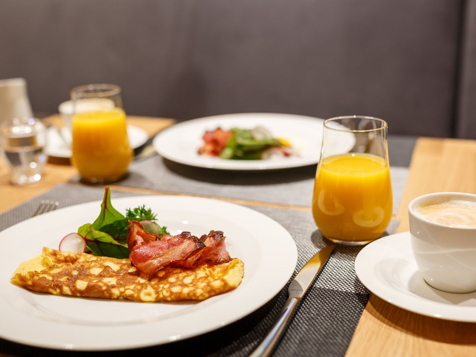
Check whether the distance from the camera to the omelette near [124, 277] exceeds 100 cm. no
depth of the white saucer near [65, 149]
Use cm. Looks like 99.8 cm.
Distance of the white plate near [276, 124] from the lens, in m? Approximately 1.069 m.
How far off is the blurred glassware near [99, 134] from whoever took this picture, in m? About 0.862 m.
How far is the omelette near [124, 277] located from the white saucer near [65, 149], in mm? Best guess: 421 mm.
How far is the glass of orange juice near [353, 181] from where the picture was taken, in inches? Roughly 26.7 in from the viewpoint.
